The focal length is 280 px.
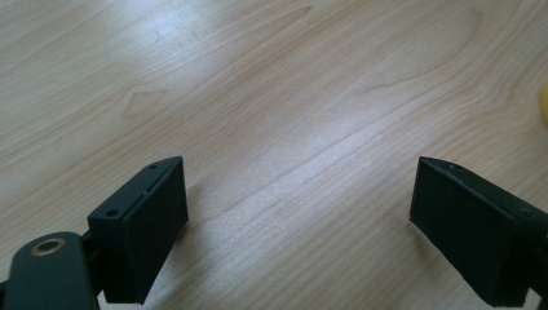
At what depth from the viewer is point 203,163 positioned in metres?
0.113

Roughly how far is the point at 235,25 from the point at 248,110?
0.055 meters

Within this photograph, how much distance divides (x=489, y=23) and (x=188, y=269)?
0.193 m

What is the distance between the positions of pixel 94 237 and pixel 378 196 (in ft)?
0.303

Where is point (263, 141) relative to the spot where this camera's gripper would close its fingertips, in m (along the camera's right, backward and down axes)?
(-0.014, -0.004, -0.013)

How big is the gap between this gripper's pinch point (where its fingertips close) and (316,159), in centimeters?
0.9

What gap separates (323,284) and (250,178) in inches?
1.81

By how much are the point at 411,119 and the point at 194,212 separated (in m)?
0.100

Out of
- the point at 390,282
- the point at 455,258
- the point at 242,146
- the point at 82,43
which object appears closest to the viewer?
the point at 455,258

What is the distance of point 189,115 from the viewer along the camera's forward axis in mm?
122

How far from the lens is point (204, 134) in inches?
4.66

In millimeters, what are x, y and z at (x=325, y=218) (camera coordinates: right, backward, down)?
(19, -104, 24)

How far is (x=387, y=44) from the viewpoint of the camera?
0.144 meters

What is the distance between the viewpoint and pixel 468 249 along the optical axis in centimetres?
7.0

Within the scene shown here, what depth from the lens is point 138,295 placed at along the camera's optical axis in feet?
0.214

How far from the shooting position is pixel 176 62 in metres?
0.136

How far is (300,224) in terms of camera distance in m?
0.103

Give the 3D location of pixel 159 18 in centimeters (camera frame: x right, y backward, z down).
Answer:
(-6.1, -14.9, -7.3)

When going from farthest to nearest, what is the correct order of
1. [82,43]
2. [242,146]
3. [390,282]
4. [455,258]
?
[82,43]
[242,146]
[390,282]
[455,258]

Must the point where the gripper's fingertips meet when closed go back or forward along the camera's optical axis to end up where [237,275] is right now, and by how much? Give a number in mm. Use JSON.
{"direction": "back", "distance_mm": 19}

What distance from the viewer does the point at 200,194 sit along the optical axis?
0.351 feet

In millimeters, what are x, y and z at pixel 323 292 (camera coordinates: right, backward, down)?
(17, -93, 46)

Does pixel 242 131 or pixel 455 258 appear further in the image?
pixel 242 131

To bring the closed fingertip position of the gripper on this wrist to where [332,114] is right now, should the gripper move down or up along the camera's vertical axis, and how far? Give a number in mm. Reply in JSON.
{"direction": "up", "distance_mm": 26}

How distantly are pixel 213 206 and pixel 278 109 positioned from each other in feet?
0.166

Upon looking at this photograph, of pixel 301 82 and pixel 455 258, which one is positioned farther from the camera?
pixel 301 82
